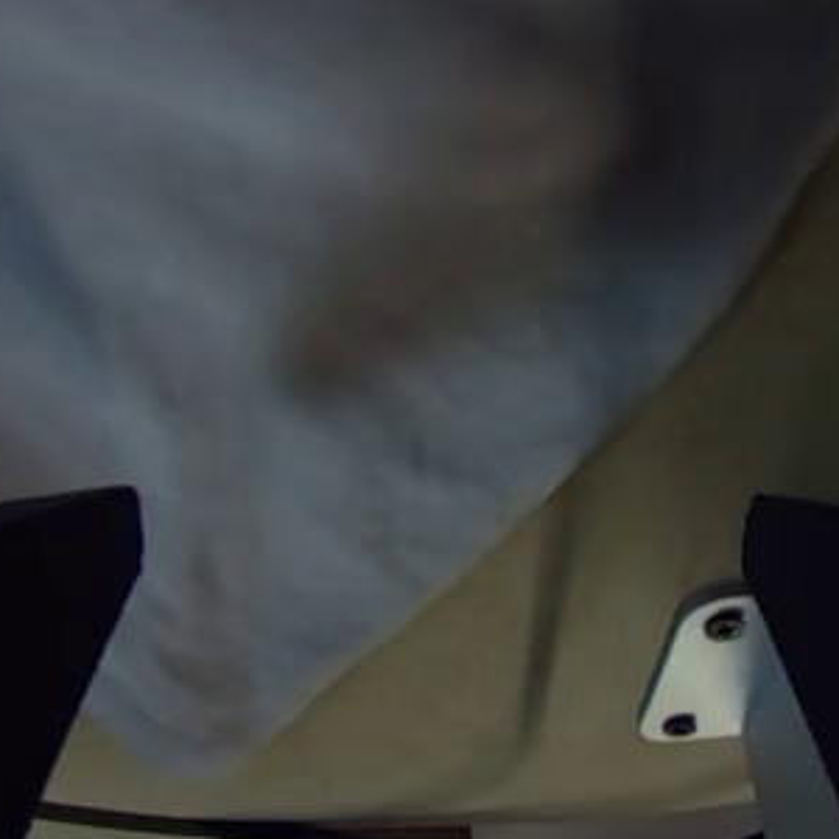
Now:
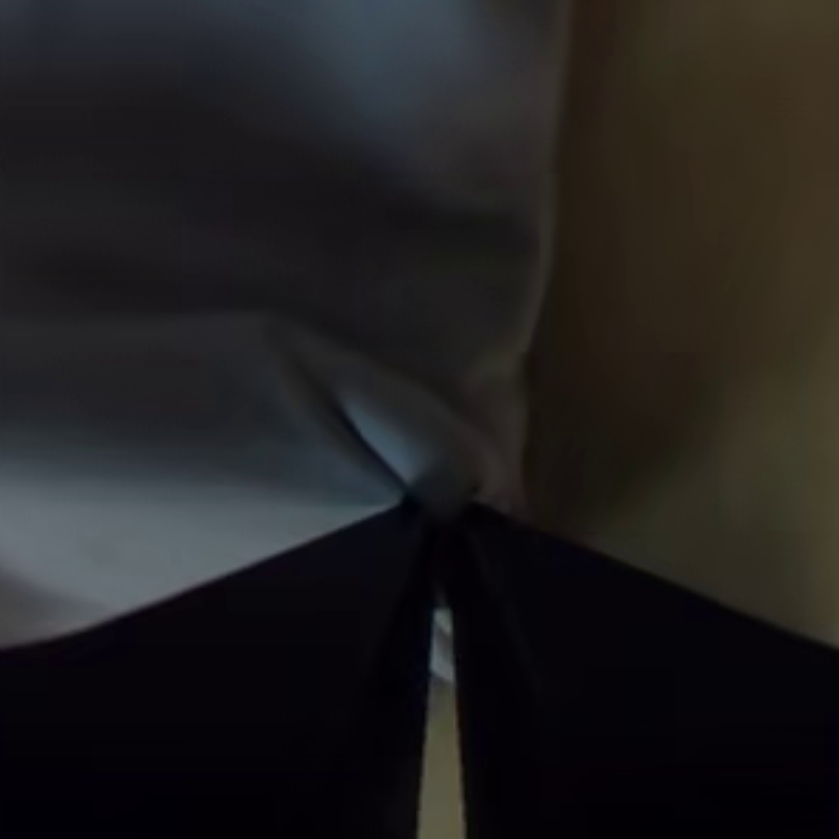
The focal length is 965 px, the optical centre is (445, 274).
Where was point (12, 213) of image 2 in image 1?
out of view
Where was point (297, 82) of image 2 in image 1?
out of view
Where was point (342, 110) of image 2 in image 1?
out of view
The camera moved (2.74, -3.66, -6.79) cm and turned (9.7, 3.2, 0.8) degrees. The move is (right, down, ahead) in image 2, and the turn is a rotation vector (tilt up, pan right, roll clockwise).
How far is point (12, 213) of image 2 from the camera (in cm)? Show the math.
In image 1: out of view, so can't triangulate
Depth: about 12.8 cm
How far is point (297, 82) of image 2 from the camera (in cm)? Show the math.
In image 1: out of view, so can't triangulate
Depth: about 12.4 cm
